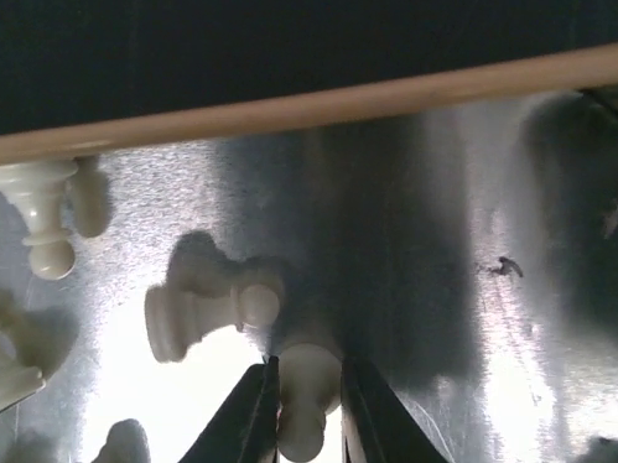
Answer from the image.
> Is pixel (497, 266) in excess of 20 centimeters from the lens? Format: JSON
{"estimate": false}
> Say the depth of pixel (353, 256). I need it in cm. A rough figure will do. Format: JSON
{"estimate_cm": 10}
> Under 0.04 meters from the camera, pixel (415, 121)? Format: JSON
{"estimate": false}
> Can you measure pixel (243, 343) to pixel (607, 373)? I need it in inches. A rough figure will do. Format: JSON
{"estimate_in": 3}
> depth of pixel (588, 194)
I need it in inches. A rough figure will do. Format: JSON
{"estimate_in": 3}
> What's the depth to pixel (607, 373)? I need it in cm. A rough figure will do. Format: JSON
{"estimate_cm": 9}
